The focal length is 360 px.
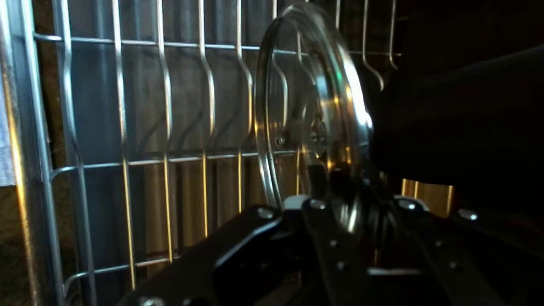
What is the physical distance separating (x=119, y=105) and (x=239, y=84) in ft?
0.323

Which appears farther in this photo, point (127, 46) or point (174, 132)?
point (174, 132)

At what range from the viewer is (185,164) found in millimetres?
308

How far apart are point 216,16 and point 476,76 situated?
0.197 m

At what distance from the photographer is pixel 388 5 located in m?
0.350

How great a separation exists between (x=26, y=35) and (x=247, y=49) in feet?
0.505

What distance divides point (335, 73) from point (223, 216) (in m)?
0.205

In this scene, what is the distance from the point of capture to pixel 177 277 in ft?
0.300

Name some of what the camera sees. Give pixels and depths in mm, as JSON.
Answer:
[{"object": "lid", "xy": [338, 88], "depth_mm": 162}]

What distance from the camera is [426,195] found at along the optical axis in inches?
13.72

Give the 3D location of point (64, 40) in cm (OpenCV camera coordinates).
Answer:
(-14.0, -7.6, 24.8)

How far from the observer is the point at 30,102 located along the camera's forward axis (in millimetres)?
214

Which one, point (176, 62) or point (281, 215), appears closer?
point (281, 215)

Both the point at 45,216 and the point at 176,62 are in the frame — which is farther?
the point at 176,62

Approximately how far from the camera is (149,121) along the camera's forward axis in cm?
29.5

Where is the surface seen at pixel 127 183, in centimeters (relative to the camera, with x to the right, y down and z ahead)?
(-11.4, 2.4, 28.9)

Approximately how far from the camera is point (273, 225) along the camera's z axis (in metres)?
0.115

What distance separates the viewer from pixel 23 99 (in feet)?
0.652
